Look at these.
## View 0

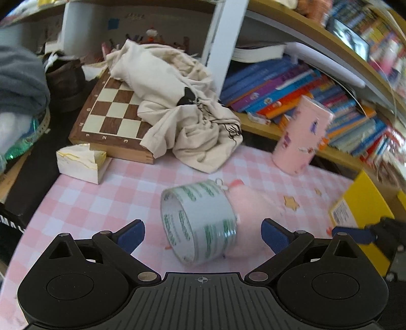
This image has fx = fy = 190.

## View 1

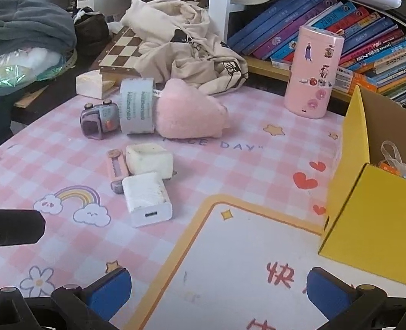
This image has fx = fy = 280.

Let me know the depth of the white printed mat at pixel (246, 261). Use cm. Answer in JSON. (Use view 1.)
{"value_cm": 26.0}

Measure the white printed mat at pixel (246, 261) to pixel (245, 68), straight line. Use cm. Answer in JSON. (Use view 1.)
{"value_cm": 43.9}

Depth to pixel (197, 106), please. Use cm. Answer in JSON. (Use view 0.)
{"value_cm": 30.3}

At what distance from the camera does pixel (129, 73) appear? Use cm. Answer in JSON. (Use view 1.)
{"value_cm": 52.8}

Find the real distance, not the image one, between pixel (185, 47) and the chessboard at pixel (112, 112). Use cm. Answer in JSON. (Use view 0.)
{"value_cm": 32.9}

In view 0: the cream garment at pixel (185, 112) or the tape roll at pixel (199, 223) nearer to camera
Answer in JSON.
{"value": "tape roll"}

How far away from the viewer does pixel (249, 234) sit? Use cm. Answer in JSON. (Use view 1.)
{"value_cm": 28.6}

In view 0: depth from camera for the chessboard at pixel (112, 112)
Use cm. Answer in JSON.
{"value_cm": 27.3}

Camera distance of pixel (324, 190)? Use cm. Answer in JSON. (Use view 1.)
{"value_cm": 34.9}

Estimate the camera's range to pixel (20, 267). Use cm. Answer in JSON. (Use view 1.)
{"value_cm": 23.4}

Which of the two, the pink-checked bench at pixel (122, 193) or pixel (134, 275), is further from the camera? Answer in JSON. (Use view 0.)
{"value": "pink-checked bench at pixel (122, 193)"}

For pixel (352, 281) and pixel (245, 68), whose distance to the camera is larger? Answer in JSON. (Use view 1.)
{"value": "pixel (245, 68)"}

